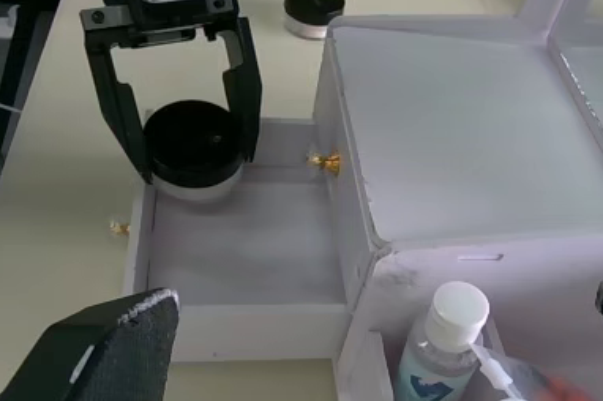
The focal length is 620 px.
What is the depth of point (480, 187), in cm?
27.8
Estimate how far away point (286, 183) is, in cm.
40.3
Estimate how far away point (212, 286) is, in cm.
35.7
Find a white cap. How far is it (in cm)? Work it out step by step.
Position in the image: (460, 310)
Edge pixels: (440, 347), (471, 285)
Apparent size = √((471 - 440)² + (347 - 285)²) = 69 px
Real size ≈ 2.8 cm
Depth = focal length × real size / apparent size = 620 × 2.8 / 69 = 25.2 cm
